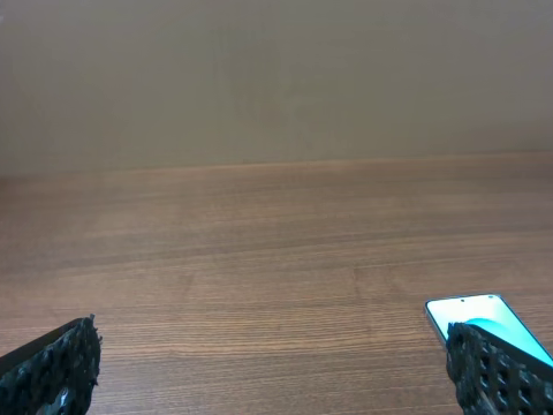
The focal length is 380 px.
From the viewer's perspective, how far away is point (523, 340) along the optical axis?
284 mm

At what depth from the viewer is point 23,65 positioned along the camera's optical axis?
0.55 m

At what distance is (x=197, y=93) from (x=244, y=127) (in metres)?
0.09

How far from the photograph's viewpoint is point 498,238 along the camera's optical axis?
41.7 cm

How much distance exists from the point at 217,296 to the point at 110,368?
0.11 metres

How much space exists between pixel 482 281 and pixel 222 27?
458 mm

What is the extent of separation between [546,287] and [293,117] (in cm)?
40.0

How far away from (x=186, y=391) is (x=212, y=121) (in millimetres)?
420

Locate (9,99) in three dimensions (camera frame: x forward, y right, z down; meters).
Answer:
(0.574, -0.410, -0.166)

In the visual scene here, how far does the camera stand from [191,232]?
459 mm

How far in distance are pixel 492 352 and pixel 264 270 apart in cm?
31.8

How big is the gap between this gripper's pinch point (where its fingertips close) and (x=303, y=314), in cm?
24.8

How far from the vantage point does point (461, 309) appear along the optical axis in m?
0.32

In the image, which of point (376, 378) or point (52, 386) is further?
point (376, 378)

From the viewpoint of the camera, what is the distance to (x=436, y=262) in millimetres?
385

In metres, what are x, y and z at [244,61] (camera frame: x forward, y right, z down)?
(0.549, -0.046, -0.214)

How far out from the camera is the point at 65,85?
565 millimetres

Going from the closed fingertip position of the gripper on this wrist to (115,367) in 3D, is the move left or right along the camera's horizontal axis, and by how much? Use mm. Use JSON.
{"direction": "left", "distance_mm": 127}

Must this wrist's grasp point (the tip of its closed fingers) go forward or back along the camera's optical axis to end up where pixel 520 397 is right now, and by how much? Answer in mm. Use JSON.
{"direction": "back", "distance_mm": 25}

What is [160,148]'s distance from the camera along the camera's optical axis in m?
0.61

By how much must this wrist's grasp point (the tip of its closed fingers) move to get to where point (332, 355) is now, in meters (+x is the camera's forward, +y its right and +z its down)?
(0.198, 0.044, 0.083)

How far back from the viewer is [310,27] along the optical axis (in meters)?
0.53

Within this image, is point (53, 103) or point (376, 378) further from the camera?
point (53, 103)

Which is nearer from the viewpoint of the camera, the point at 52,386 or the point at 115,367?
the point at 52,386

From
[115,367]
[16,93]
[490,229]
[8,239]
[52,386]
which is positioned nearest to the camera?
[52,386]

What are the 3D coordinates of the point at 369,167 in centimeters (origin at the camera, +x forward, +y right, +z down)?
(59.4, 14.8, -6.3)

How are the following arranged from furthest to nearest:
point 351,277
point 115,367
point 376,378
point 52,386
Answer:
point 351,277 > point 115,367 > point 376,378 > point 52,386
